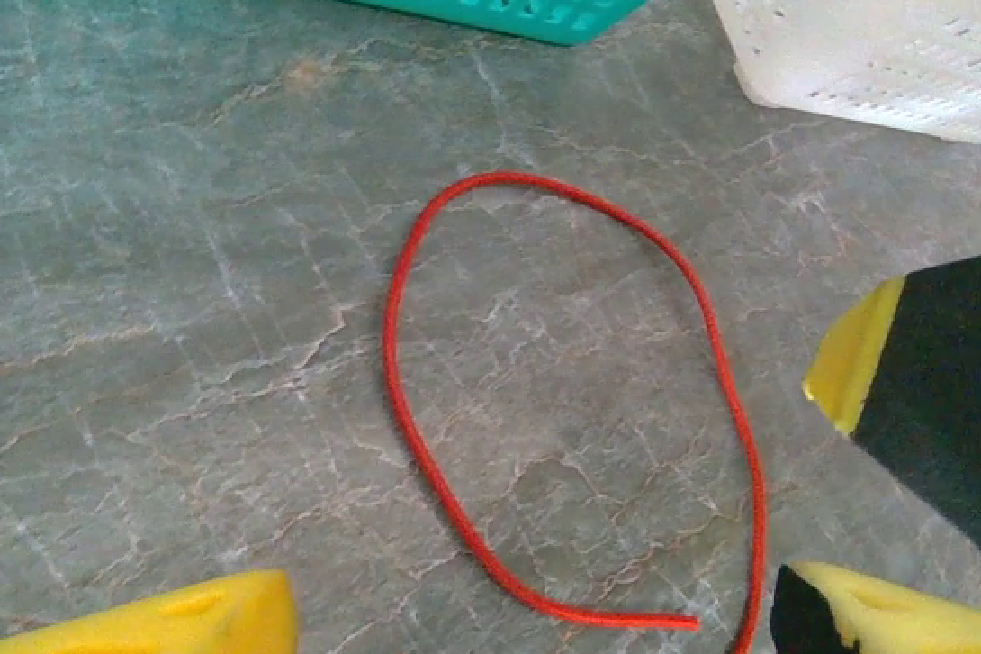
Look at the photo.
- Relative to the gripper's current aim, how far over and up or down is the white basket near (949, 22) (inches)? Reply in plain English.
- For a straight-on approach to the white basket near (949, 22), shift the end effector 5.5 in to the right and 2.6 in up.
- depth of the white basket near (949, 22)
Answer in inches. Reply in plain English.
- From where the picture was taken, the white basket near (949, 22) is about 9.3 in away.
